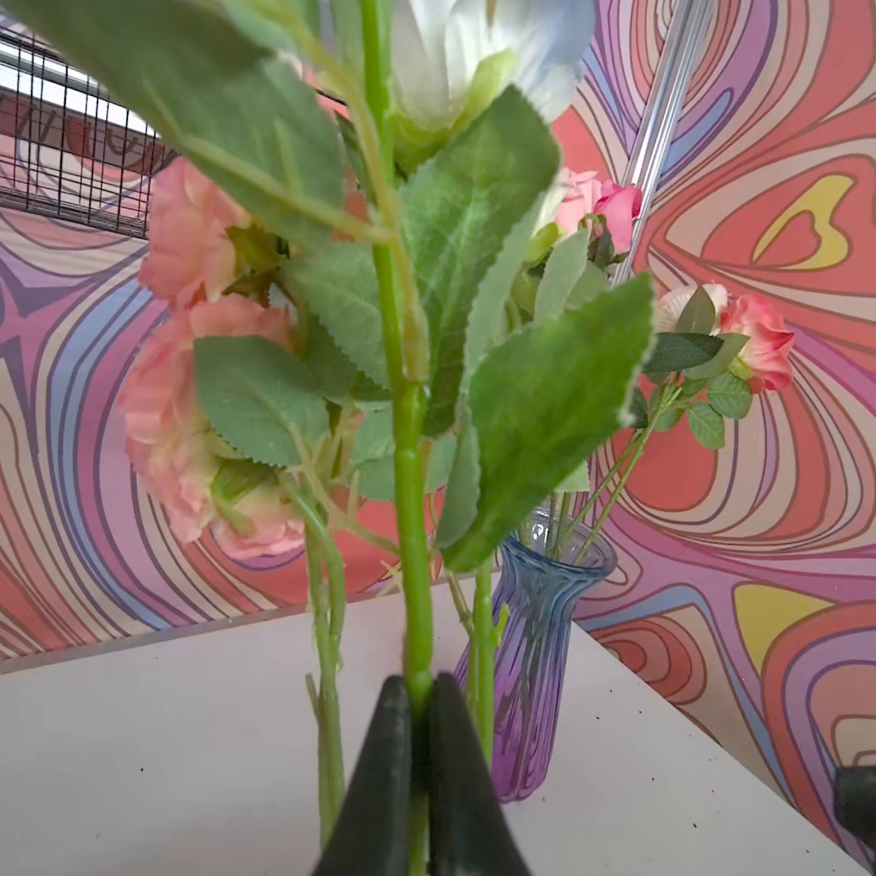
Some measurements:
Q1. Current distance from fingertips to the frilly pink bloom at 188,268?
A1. 126 millimeters

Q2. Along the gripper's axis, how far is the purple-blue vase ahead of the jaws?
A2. 230 millimeters

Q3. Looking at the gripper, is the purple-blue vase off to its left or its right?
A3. right

